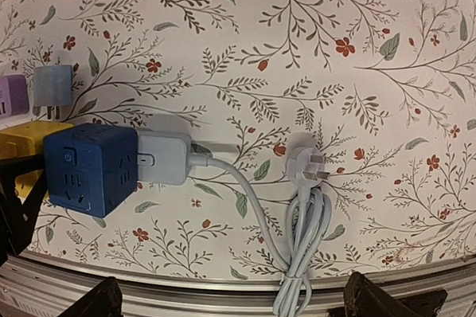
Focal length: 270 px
**Question:** If the purple power strip were picked up and set down at the white adapter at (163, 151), which way would it have moved across the image: left or right?
**Answer:** right

**Question:** Would going 200 millimeters forward take the gripper's fingertips beyond the yellow cube socket? (Y/N)
**Answer:** Y

**Question:** Across the image, toward the white adapter, which way does the yellow cube socket need to go? Left or right?
**Answer:** right

**Question:** Which way does the white adapter have to go in the picture to reach the purple power strip? Up or down?
**Answer:** up

**Question:** which direction does the plug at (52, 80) need to be dragged to reach the white adapter, right or left?
**Answer:** right

**Question:** Hey, if I want the gripper to line up with the plug, should it head down or up in the picture?
**Answer:** up

